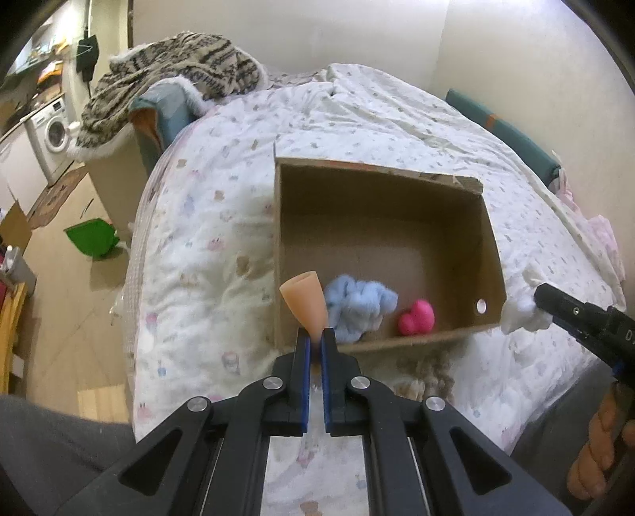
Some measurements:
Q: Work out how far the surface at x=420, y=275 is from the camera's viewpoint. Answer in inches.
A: 13.2 in
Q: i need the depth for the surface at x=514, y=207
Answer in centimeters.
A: 55.5 cm
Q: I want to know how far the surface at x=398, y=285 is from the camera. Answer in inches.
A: 12.8 in
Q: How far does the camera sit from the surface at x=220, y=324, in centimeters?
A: 27.0 cm
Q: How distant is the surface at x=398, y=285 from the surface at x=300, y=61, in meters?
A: 1.597 m
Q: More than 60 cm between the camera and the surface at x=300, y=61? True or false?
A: True
